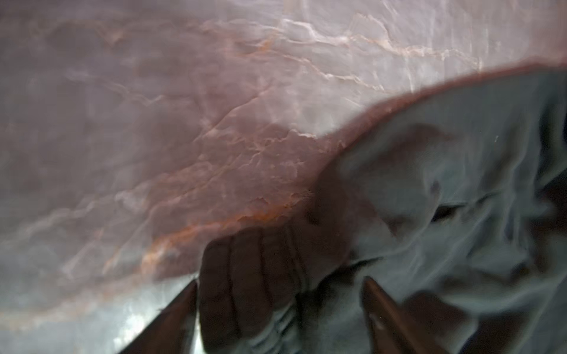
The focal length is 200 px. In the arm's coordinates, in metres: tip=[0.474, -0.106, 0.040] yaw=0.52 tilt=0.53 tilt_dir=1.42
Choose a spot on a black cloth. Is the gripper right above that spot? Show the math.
Black cloth: pixel (394, 207)
Going straight down, the gripper lands at: (279, 291)
Offset right in the image ≈ 0.077 m
Offset up in the image ≈ 0.031 m
Image right, in the arm's axes = (cos(yaw), sin(yaw)) = (cos(0.52), sin(0.52)) = (0.868, 0.497)
Image up, in the arm's axes = (-sin(yaw), cos(yaw)) = (-0.497, 0.868)
Move = offset right · image right + offset up · image up = 0.077 · (0.868, 0.497) + 0.031 · (-0.497, 0.868) = (0.051, 0.065) m
Goal = tip + move = (0.474, -0.106) + (0.051, 0.065) = (0.525, -0.041) m
Length of the move = √(0.051² + 0.065²) = 0.083 m
Lined up (within 0.02 m)? 0.083 ≥ 0.02, so no
